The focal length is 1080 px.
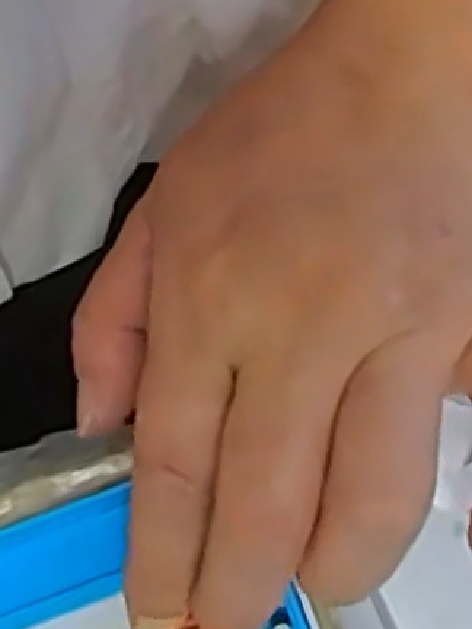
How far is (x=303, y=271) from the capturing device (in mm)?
216

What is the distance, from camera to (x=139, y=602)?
9.50 inches

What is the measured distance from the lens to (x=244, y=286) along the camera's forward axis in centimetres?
21.9

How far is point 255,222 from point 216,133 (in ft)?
0.096

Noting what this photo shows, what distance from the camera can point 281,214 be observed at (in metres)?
0.223

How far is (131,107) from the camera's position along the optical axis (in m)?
0.273

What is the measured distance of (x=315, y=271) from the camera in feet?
0.706

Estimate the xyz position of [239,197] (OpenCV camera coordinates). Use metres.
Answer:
(0.001, -0.025, 0.229)

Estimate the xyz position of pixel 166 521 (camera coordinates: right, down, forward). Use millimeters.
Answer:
(-14, 44, 231)

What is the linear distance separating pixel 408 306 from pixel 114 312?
72mm

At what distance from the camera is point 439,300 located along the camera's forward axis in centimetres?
22.0

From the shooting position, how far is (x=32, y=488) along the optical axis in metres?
0.260

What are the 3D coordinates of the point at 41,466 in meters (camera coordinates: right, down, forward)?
(-0.046, 0.036, 0.261)

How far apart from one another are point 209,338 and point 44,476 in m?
0.066

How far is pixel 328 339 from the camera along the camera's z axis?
212mm
